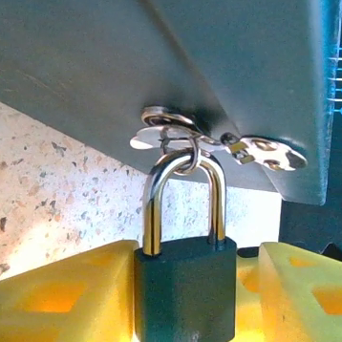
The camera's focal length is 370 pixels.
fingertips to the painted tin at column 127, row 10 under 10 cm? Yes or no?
Yes
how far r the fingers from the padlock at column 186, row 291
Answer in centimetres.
1.2
